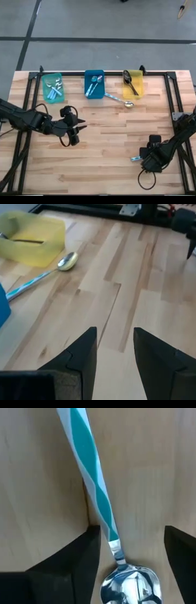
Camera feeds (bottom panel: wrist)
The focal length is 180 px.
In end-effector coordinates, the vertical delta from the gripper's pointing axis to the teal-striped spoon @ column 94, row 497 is 3 cm up.
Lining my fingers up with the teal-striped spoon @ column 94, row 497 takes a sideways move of 2 cm to the left.
